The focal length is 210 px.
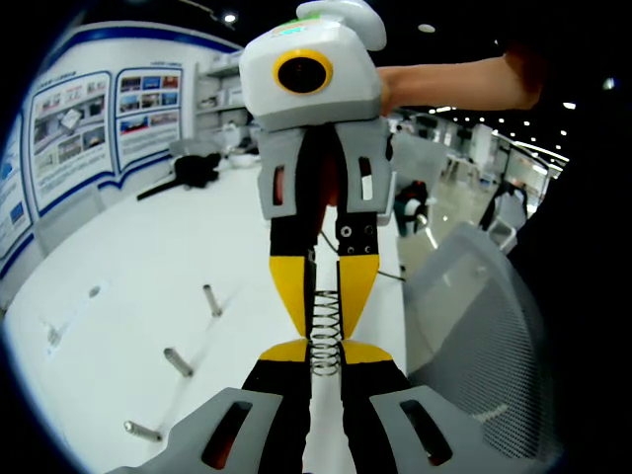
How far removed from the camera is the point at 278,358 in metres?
0.080

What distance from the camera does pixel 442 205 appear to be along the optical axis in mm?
2908

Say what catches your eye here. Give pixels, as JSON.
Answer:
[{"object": "wall", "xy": [49, 213]}]

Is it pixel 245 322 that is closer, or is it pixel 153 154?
pixel 245 322

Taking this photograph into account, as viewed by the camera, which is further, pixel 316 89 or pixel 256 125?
pixel 256 125

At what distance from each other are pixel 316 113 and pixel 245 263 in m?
0.336

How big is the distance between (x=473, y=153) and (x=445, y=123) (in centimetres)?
111.0

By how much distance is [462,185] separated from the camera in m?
4.209

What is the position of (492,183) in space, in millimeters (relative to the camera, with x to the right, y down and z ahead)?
(4590, -1550, 4003)

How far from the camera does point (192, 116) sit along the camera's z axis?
1.956 m

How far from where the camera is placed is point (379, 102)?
0.096m

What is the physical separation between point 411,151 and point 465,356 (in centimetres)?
124.5

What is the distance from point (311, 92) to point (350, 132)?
1.44 inches

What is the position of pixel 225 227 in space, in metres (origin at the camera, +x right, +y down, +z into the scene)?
(-0.236, -0.035, 0.490)

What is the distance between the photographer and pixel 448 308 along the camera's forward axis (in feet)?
0.827

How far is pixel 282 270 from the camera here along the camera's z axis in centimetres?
10.9

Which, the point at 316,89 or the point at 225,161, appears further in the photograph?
the point at 225,161

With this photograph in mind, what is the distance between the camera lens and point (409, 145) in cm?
114.9
